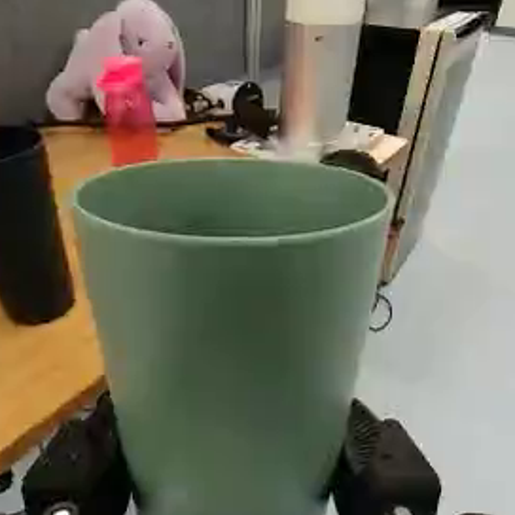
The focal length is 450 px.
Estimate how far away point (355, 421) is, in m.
0.16
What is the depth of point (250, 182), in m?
0.14
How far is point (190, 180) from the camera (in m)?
0.14
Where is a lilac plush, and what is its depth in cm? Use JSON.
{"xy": [135, 29], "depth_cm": 73.5}
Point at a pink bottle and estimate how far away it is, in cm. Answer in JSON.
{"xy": [127, 101], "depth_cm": 57.0}
